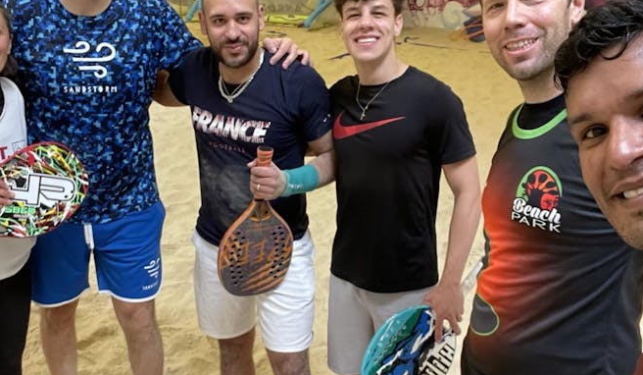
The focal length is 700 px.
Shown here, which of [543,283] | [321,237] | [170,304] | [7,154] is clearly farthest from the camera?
[321,237]

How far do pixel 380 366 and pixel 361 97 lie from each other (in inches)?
34.4

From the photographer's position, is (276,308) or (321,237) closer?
(276,308)

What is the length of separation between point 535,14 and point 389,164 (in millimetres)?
705

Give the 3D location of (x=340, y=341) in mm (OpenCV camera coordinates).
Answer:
(67, 556, 2563)

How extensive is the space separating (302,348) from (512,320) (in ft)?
3.27

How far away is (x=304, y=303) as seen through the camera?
2553 millimetres

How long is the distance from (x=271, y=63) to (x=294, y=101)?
165 millimetres

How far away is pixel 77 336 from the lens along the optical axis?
3.74m

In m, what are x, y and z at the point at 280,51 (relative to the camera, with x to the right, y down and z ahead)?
(-0.14, -0.48, 2.46)

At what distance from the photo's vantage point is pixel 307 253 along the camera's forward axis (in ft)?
8.43

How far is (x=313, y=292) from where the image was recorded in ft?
8.49

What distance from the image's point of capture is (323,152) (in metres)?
2.46

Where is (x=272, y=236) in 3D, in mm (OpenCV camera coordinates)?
(-172, 167, 2415)

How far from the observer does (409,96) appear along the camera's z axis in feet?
7.42

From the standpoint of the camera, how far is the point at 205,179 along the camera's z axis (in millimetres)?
2555

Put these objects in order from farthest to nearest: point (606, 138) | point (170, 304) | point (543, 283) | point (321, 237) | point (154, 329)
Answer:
point (321, 237) → point (170, 304) → point (154, 329) → point (543, 283) → point (606, 138)

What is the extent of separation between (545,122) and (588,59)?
2.32 feet

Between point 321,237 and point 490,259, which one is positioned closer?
point 490,259

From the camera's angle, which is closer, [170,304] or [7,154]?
[7,154]

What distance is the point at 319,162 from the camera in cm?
243

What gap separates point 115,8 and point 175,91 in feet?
1.25

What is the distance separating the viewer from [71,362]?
2961 millimetres
